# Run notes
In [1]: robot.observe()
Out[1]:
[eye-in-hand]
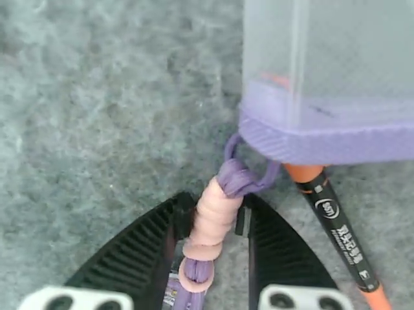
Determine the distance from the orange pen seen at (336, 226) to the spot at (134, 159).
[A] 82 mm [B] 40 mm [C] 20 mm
[A]
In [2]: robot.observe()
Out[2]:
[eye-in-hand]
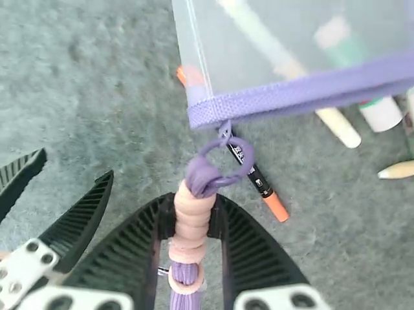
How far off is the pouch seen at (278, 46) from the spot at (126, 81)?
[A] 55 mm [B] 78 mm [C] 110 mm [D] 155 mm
[C]
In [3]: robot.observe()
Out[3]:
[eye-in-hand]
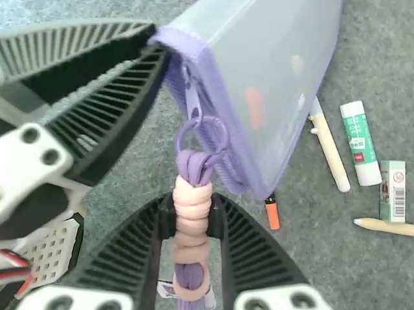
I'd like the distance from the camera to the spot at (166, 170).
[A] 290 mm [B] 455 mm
[A]
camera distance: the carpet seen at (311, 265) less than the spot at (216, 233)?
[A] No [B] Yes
[A]
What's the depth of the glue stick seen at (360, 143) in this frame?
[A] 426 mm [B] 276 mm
[B]
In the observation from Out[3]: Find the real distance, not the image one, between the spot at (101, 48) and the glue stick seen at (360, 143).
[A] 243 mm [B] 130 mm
[A]
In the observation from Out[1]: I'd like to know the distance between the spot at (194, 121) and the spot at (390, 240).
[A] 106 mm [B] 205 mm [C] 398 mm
[A]
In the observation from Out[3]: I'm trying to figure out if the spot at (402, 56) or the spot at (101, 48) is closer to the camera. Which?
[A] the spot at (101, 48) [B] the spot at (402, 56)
[A]
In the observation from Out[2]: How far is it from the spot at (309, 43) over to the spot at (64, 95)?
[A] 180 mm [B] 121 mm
[A]
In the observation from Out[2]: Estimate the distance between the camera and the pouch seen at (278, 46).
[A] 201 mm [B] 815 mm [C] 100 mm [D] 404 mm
[A]
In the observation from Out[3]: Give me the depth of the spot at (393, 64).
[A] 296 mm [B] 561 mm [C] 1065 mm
[A]
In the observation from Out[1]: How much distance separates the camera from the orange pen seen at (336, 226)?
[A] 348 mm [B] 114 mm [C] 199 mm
[B]
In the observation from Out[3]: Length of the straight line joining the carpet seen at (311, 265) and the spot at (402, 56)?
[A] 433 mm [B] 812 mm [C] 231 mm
[C]
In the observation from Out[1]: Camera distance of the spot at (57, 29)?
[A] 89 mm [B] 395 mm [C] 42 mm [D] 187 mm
[A]
